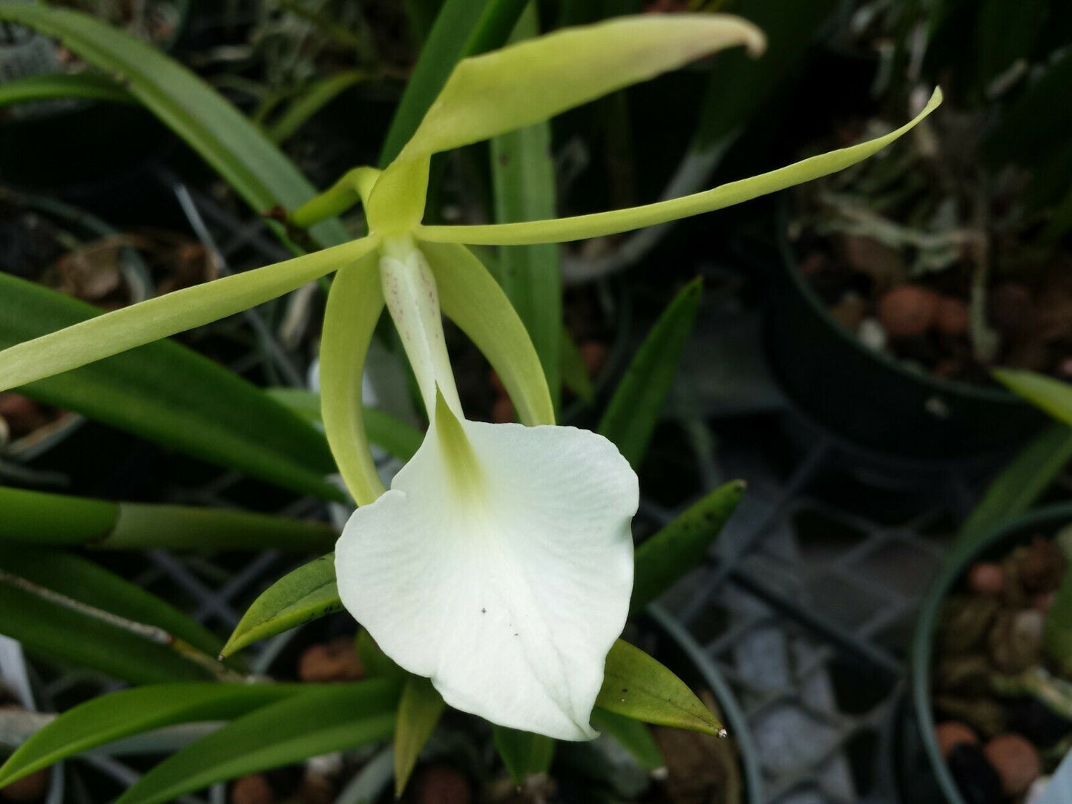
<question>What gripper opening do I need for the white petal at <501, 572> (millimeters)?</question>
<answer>37 millimeters</answer>
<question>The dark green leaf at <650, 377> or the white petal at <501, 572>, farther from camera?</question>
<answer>The dark green leaf, by depth.</answer>
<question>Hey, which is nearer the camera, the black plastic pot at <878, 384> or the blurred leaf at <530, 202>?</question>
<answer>The blurred leaf is nearer the lens.</answer>
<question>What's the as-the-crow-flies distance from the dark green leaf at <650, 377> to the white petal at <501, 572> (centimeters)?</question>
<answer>6.7 centimeters or so.</answer>
